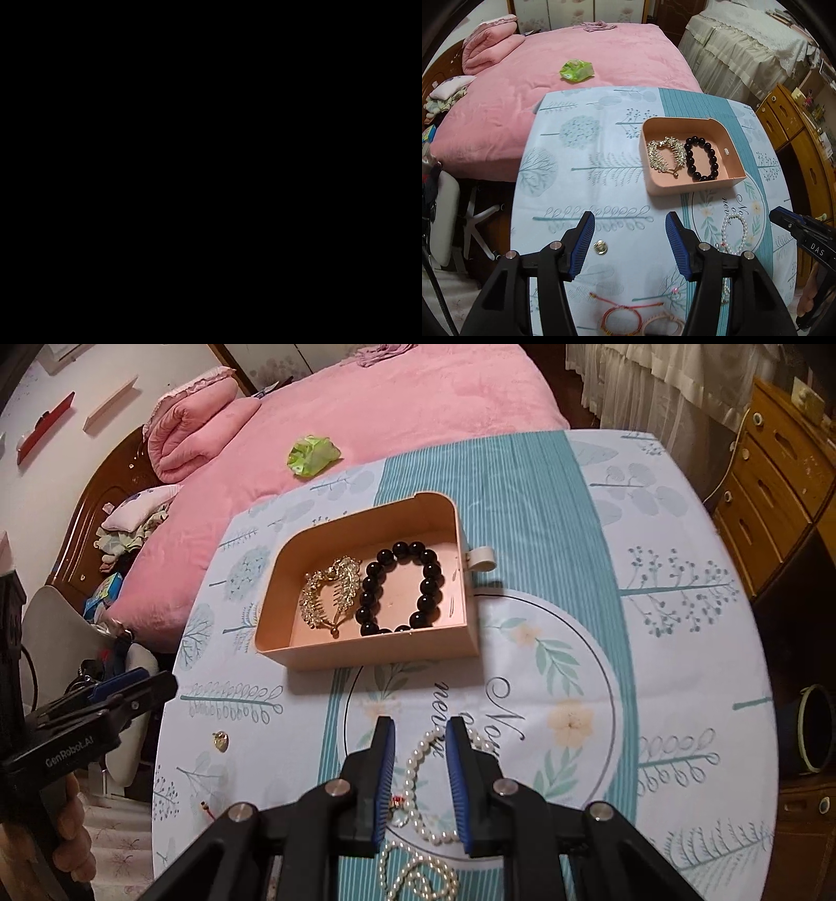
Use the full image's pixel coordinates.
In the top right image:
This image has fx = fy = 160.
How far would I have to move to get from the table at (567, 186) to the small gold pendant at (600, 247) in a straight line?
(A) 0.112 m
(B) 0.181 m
A
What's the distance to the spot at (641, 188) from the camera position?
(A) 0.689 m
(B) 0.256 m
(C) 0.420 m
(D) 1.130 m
B
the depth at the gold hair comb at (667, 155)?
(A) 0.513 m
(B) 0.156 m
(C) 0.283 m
C
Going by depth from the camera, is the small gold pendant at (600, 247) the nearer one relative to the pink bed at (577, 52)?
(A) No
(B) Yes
B
